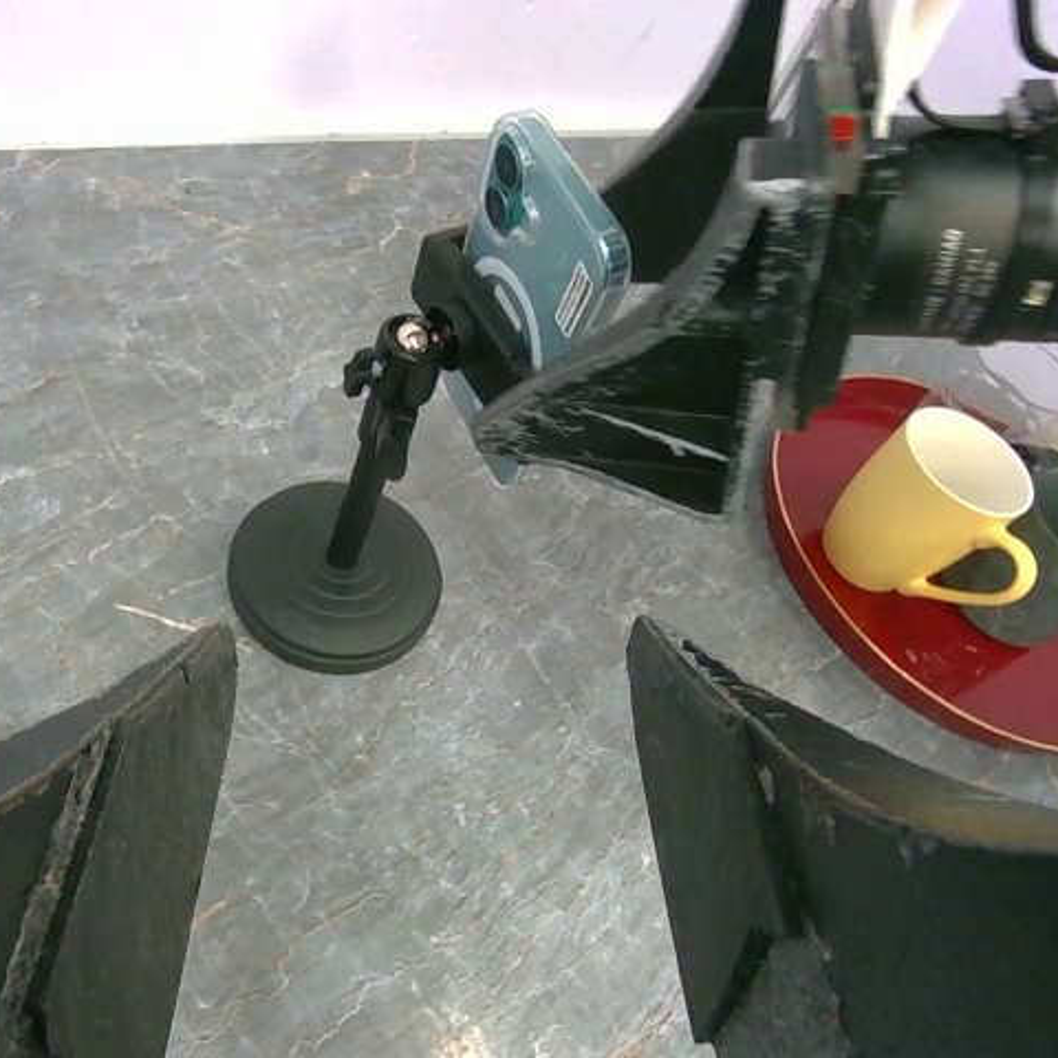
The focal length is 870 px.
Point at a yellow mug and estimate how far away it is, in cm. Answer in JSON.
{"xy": [937, 497], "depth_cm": 47.5}
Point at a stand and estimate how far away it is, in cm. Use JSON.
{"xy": [333, 567], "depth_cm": 44.1}
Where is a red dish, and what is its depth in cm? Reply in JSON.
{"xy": [1054, 695], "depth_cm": 54.9}
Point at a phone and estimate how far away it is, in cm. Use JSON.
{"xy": [545, 241], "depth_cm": 27.6}
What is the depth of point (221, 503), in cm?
47.0
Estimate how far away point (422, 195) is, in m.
0.682
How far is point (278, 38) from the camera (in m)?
0.642
